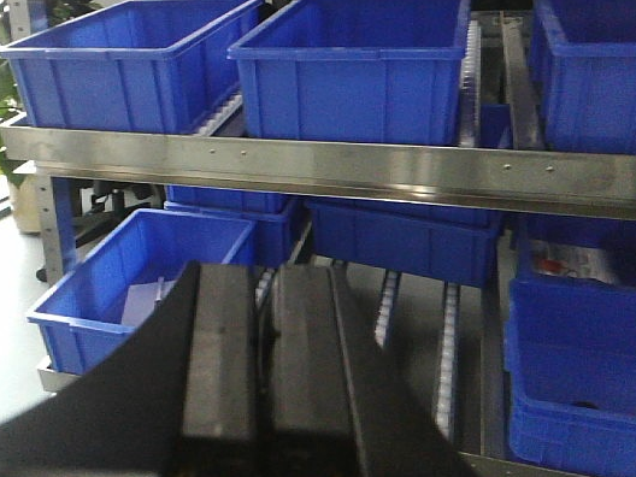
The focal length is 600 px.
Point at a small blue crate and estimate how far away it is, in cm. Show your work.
Pixel: (343, 65)
Endpoints: (239, 66), (459, 66)
Apparent span = 459 − 239 = 220 px
Real span ≈ 32.7 cm
Depth = focal length × real span / apparent span = 600 × 32.7 / 220 = 89.2 cm
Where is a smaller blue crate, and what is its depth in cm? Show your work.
Pixel: (121, 255)
Endpoints: (43, 335), (226, 217)
Apparent span = √((226 − 43)² + (335 − 217)²) = 218 px
Real span ≈ 50.4 cm
Depth = focal length × real span / apparent span = 600 × 50.4 / 218 = 138.7 cm
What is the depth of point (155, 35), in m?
1.419
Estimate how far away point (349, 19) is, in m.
1.303
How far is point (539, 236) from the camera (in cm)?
160.4
